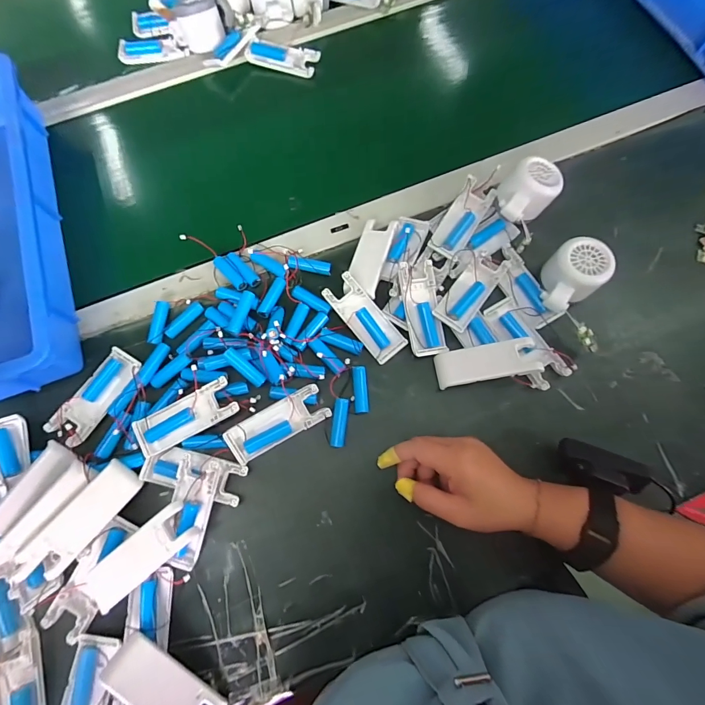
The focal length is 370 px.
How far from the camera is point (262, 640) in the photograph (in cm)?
34.2

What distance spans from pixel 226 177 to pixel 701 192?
25.55 inches

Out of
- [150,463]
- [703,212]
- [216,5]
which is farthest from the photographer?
[216,5]

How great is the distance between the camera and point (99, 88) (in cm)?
52.7

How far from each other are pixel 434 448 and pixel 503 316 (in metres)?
0.18

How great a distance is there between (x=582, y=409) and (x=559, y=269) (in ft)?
0.50

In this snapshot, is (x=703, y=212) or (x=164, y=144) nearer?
(x=703, y=212)

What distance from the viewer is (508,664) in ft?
0.86

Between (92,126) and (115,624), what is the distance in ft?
2.06

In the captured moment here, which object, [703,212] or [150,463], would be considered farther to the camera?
[703,212]

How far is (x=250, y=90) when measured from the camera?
56.3 cm

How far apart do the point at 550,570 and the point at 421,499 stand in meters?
0.14

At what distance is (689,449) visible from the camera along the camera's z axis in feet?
1.26

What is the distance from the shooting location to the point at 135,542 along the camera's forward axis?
34.9 centimetres

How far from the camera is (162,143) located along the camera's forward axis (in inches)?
21.93

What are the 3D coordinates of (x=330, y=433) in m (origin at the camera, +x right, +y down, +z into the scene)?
(-0.023, 0.086, 0.396)

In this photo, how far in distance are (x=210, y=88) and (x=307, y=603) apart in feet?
2.27

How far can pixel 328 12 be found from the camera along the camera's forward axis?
1.814ft

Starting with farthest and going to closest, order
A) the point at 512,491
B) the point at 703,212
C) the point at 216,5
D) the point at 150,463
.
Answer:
the point at 216,5
the point at 703,212
the point at 150,463
the point at 512,491

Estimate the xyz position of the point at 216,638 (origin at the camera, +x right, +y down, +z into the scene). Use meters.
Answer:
(-0.125, 0.263, 0.342)

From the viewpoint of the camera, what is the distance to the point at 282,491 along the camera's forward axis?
0.39 metres

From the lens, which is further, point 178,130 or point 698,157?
point 178,130

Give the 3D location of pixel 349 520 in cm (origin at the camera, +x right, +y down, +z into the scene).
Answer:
(-0.3, 17.0, 37.8)
